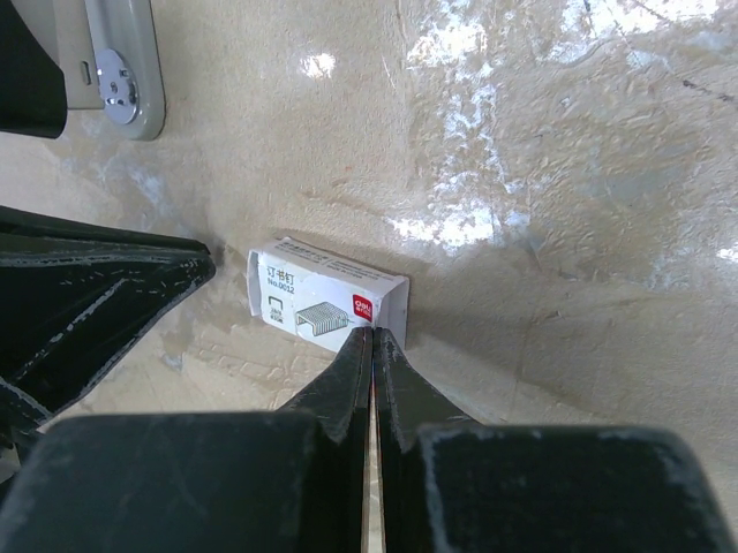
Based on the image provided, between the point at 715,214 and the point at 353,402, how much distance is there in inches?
3.64

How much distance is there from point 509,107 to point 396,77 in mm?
35

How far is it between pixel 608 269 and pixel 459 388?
0.214 ft

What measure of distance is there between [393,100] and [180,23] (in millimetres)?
94

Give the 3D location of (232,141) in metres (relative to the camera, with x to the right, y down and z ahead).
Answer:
(-0.056, -0.055, 0.173)

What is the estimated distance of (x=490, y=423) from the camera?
0.111ft

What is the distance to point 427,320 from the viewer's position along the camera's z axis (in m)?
0.156

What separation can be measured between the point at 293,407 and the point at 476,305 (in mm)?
78

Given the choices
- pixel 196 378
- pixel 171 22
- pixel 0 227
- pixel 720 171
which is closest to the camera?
pixel 720 171

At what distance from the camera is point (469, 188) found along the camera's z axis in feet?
0.430

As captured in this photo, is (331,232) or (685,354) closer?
(685,354)

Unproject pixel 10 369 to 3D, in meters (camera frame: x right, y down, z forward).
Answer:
(-0.120, 0.028, 0.146)

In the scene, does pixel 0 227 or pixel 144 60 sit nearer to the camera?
pixel 0 227

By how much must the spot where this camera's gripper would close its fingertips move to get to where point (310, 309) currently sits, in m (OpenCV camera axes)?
(-0.022, -0.009, 0.010)

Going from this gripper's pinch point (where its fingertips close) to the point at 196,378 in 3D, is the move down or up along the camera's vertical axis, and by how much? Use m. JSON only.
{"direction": "down", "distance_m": 0.035}

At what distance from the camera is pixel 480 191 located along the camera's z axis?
5.12 inches

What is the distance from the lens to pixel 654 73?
0.327 ft

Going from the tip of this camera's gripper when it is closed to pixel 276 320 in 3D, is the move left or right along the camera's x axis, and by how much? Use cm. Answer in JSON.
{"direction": "left", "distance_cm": 3.7}

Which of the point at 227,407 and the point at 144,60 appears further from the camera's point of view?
the point at 227,407

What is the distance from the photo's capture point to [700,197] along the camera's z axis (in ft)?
0.339

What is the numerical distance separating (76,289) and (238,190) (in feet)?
0.221

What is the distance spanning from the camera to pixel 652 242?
0.112 meters

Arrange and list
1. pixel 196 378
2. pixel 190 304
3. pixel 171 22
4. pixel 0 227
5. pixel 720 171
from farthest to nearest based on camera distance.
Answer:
pixel 196 378 → pixel 190 304 → pixel 171 22 → pixel 0 227 → pixel 720 171

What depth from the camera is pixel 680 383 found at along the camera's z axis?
0.120m

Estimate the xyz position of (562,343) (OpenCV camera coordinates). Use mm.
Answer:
(54, 18, 133)

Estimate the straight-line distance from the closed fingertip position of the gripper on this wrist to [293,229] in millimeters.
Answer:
54

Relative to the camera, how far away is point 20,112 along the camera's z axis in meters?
0.148
